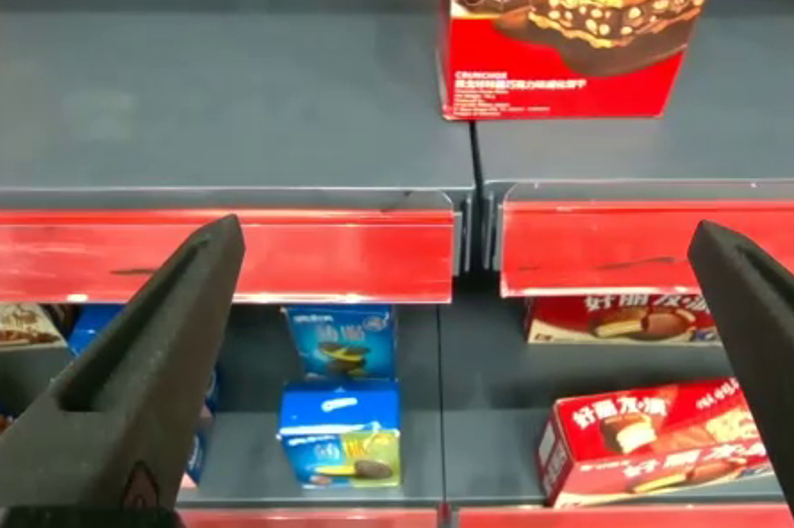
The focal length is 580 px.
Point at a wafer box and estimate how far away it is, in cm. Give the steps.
Location: (571, 8)
Edges: (443, 26), (693, 26)
Apparent size = 693 − 443 = 250 px
True size ≈ 9.9 cm
Depth = focal length × true size / apparent size = 580 × 9.9 / 250 = 23.0 cm
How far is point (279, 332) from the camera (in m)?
0.634
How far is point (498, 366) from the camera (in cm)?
62.1
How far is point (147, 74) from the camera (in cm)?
28.8
